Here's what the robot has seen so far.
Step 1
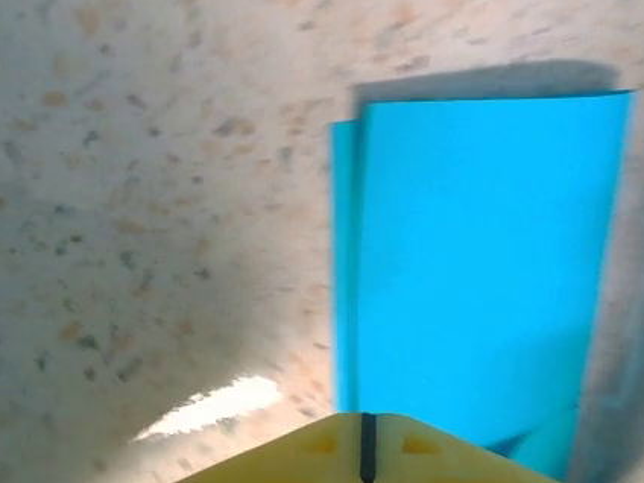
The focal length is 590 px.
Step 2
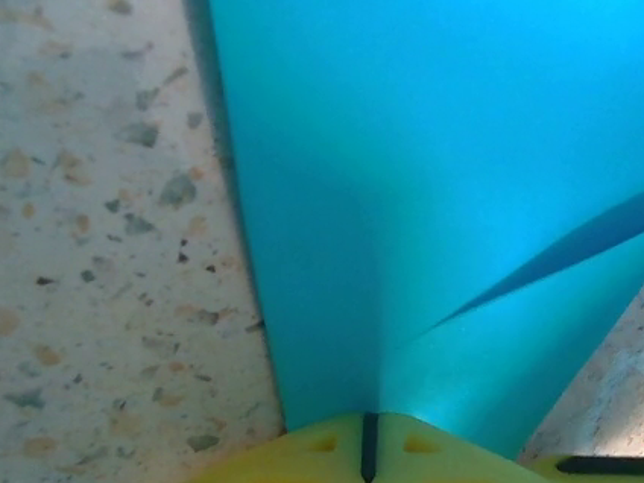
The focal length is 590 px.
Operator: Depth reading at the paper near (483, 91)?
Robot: Looks like 7.5 centimetres.
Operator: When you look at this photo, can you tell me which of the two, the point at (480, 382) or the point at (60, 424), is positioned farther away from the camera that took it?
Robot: It would be the point at (480, 382).
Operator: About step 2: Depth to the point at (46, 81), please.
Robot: Somewhere near 5.0 centimetres.
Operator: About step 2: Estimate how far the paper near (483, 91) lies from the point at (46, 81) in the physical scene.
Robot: That's roughly 5.1 centimetres.
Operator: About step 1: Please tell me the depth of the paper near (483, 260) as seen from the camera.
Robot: Approximately 13.4 centimetres.
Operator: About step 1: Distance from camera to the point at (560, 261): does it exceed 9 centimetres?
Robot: Yes
